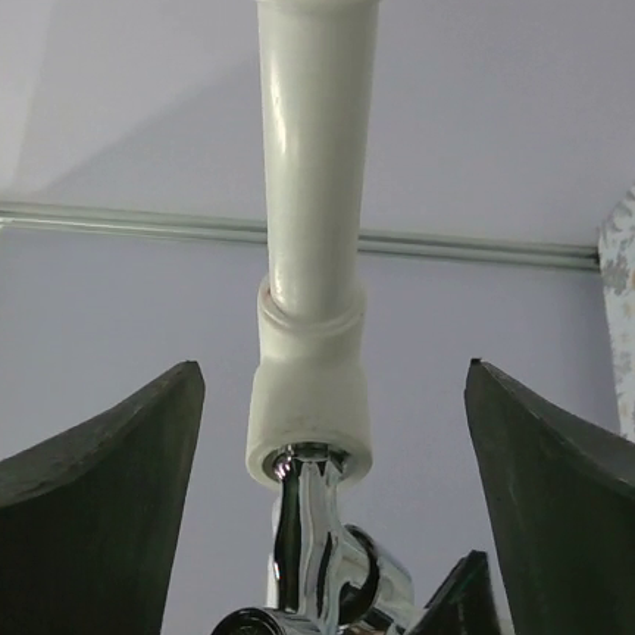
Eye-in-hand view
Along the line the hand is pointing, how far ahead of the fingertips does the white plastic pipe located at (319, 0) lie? About 3cm
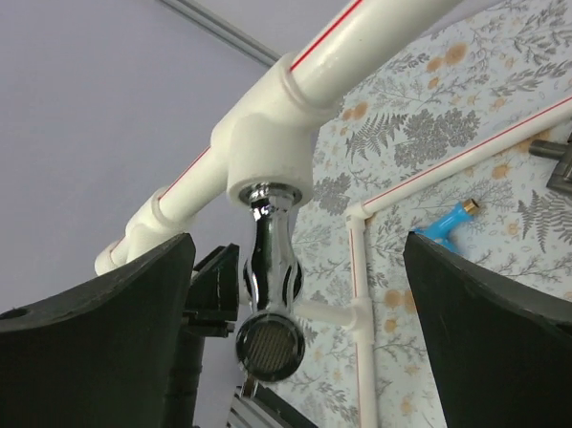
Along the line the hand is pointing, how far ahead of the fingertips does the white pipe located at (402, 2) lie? About 4cm
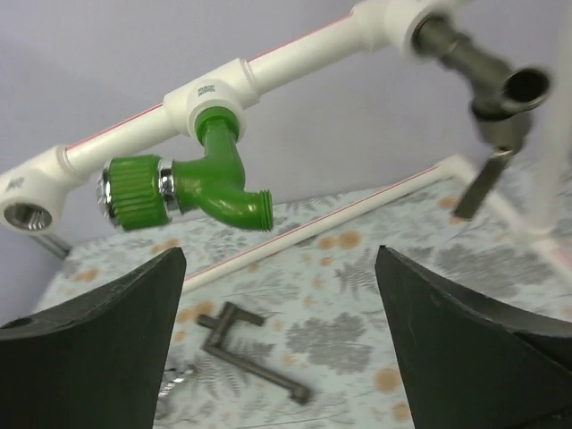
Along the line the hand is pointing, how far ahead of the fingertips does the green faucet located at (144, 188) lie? About 3cm
